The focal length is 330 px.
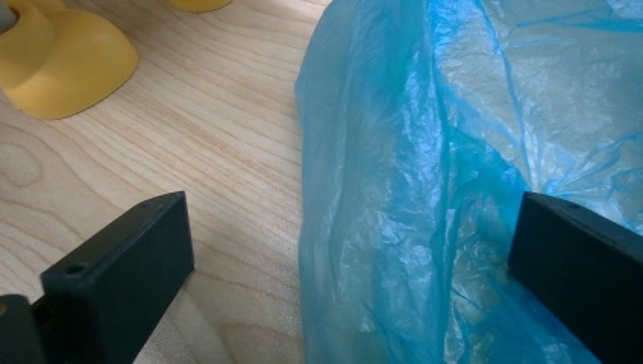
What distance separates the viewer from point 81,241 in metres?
0.102

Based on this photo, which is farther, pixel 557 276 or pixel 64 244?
pixel 64 244

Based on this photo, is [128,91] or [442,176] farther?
[128,91]

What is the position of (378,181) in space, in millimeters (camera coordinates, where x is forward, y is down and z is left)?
(90, 0, -16)

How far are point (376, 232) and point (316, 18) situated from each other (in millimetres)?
105

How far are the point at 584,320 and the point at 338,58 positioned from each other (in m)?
0.088

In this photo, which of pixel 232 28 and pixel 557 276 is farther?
pixel 232 28

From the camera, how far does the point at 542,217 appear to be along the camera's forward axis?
0.072 m

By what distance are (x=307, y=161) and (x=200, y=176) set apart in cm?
3.6

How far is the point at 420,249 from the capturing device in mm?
83

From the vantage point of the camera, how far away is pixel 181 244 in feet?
0.266

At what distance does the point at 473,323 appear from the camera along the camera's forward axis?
3.02 inches

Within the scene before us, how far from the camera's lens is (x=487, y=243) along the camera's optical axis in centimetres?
8.5

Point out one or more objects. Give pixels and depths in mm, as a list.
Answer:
- blue plastic bag [425,152]: 85 mm

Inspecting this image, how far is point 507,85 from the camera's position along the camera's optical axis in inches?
4.74

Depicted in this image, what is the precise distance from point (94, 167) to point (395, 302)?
10.8 cm

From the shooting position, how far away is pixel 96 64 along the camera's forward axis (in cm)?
11.9

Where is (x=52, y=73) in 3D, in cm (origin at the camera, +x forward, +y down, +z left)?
(11.2, -3.7, 9.2)
